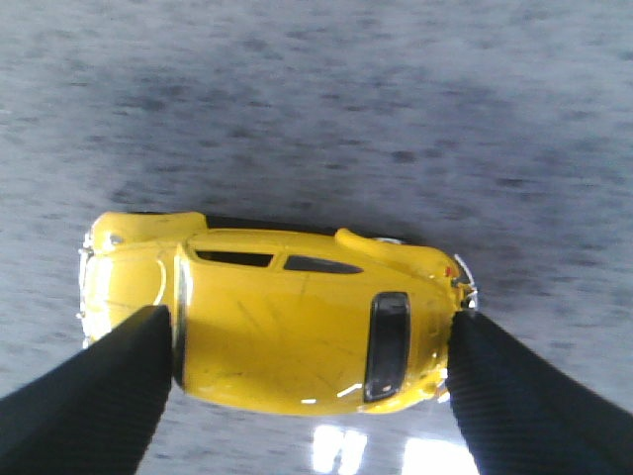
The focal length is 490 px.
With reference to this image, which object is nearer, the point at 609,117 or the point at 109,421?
the point at 109,421

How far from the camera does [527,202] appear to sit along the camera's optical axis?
0.134 m

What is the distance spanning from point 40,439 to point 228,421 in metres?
0.101

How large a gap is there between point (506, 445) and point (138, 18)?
14.5 centimetres

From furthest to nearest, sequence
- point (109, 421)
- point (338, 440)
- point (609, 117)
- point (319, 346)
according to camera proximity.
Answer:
1. point (338, 440)
2. point (609, 117)
3. point (319, 346)
4. point (109, 421)

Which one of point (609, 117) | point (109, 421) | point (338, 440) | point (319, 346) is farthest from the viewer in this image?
point (338, 440)

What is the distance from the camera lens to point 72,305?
159 mm

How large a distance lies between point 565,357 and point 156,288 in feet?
0.365

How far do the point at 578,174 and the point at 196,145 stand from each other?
108 mm

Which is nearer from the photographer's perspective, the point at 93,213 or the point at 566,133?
the point at 566,133

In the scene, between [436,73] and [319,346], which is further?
[436,73]

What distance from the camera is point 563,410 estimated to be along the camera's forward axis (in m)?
0.074

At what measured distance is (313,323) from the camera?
107 millimetres

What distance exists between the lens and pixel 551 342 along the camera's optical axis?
0.449 ft

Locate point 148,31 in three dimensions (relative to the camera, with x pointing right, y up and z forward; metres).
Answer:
(-0.049, 0.058, 0.145)

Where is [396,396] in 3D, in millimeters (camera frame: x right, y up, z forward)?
(19, -39, 111)

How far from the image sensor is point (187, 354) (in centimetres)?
10.7

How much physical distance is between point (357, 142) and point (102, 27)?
8.5 centimetres

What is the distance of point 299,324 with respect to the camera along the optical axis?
107 millimetres

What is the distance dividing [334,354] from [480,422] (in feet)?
0.106

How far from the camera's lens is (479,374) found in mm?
101

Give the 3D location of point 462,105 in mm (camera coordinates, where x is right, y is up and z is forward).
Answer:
(41, 33, 133)

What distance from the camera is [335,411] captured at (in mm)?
108
